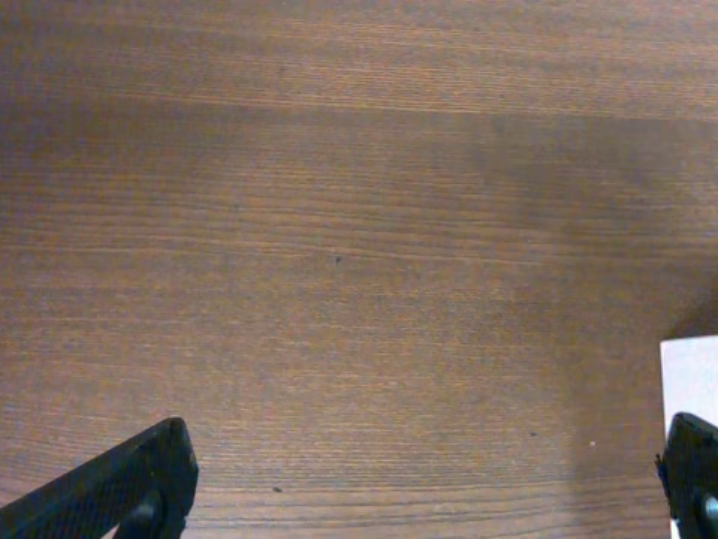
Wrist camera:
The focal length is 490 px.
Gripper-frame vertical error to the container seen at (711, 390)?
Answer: 9.3 cm down
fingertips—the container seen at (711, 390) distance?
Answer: Approximately 21.3 cm
